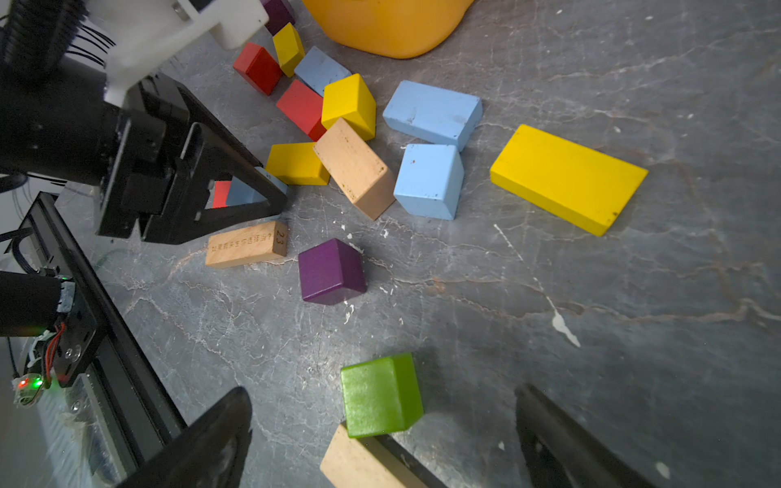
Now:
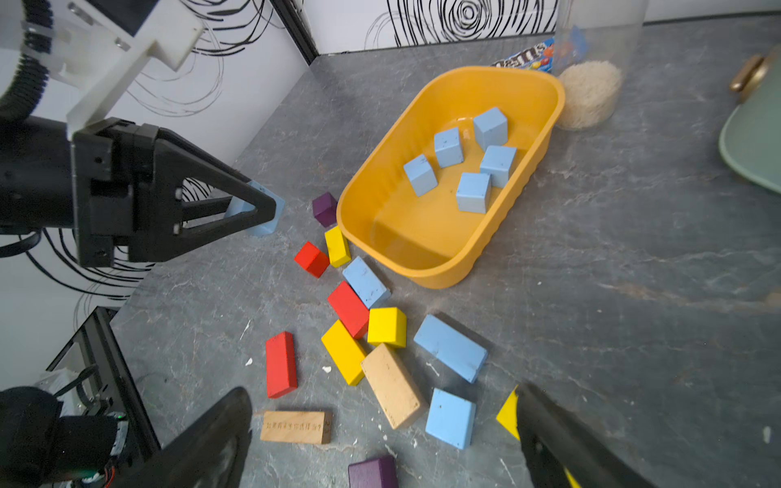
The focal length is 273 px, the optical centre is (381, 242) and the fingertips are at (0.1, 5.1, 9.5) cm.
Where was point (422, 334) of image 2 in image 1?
[394, 104]
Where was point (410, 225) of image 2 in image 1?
out of view
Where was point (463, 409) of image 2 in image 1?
[444, 156]
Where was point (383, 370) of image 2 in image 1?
[341, 144]
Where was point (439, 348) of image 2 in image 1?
[416, 113]
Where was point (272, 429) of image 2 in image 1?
[218, 251]
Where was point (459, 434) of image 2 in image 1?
[438, 185]
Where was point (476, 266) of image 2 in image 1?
[469, 18]
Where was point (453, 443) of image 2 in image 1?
[430, 198]
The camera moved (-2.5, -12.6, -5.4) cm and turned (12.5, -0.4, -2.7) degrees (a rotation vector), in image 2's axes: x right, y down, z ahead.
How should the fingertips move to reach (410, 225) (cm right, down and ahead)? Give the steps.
Match in image 1: out of view, so can't triangulate
Depth by eye: about 33.6 cm
Right of the camera = (x - centre x) * depth / focal length = (410 - 381) * 33.6 / 273 = 3.6 cm
Down from the camera = (y - centre y) * depth / focal length = (225 - 242) * 33.6 / 273 = -2.1 cm
From the fingertips = (right, down, depth) - fingertips = (3.6, -2.1, 33.6) - (0.1, 5.1, 9.5) = (3.5, -7.2, 24.1) cm
Between the fingers? no
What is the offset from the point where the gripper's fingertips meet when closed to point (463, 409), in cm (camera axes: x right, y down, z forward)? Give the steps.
Match in image 1: (444, 156)
Lens distortion: small, but non-square pixels can throw off triangulation
Depth by eye: about 20.5 cm
Right of the camera: about 6.1 cm
Down from the camera: about 11.7 cm
From the fingertips = (right, down, depth) - fingertips = (6.1, 11.7, 20.5) - (0.1, 5.1, 9.5) = (6.0, 6.6, 11.0) cm
Between the fingers? no
